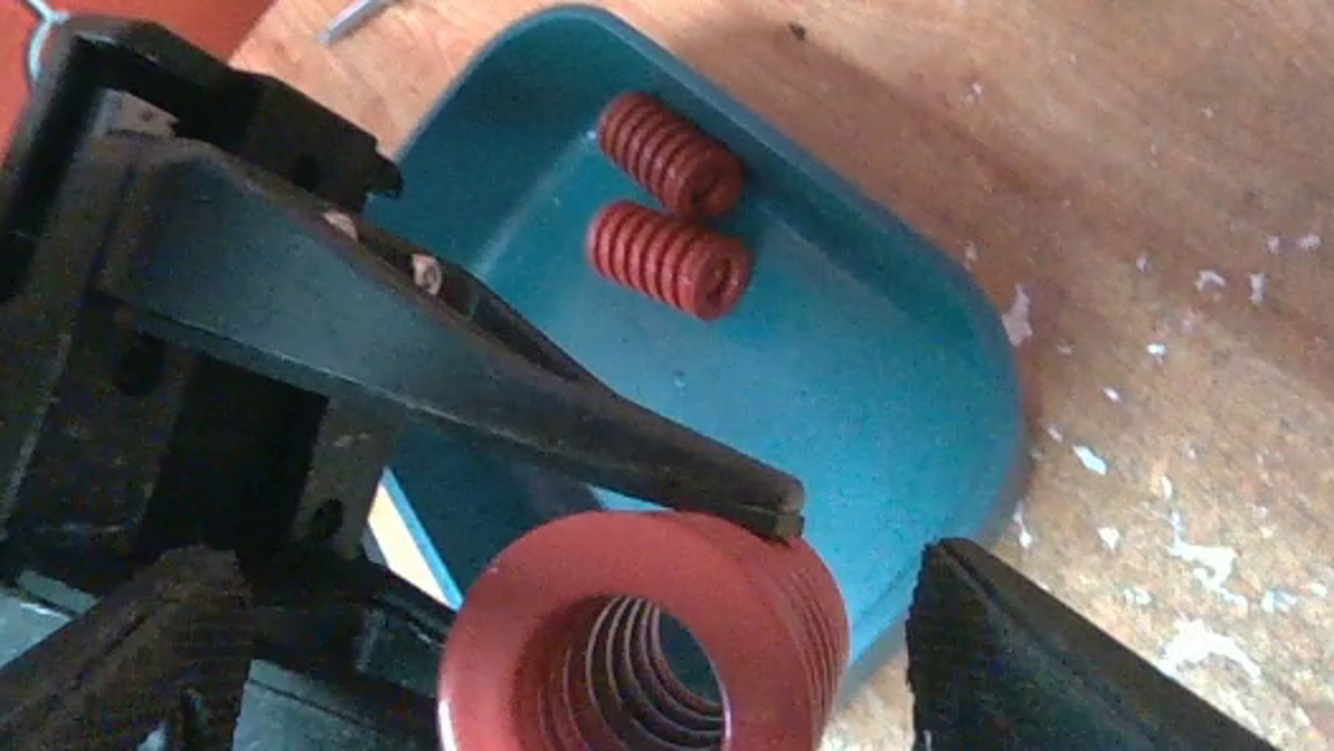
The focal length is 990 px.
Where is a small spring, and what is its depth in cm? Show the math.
Location: (693, 267)
Edge pixels: (592, 228), (743, 289)
Apparent span = √((743 - 592)² + (289 - 228)²) = 163 px
Actual span ≈ 5.7 cm
Distance from the camera = focal length · actual span / apparent span = 990 · 5.7 / 163 = 34.6 cm
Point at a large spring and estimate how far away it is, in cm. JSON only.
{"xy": [693, 176], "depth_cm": 33.9}
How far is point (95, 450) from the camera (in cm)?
11.7
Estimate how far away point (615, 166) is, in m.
0.395
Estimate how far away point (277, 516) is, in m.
0.148
